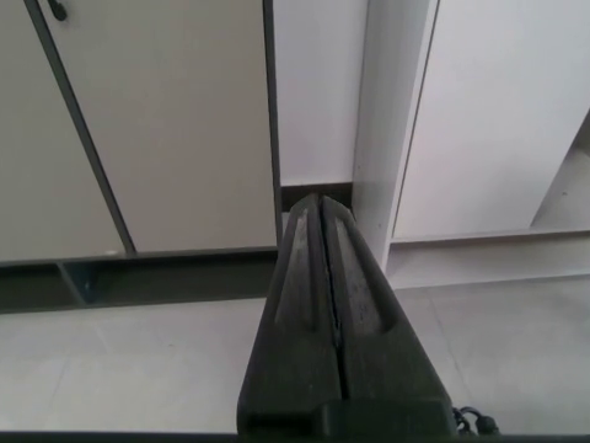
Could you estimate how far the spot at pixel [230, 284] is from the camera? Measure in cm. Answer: Approximately 69.3 cm
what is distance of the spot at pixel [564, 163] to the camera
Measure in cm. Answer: Approximately 76.5 cm
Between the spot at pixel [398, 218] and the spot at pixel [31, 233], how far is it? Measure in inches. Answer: Approximately 21.0 in
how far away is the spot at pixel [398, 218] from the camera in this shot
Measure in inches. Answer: Approximately 24.0 in
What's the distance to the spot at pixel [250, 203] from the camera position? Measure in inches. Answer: Approximately 22.1 in
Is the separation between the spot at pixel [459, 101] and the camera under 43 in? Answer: Yep
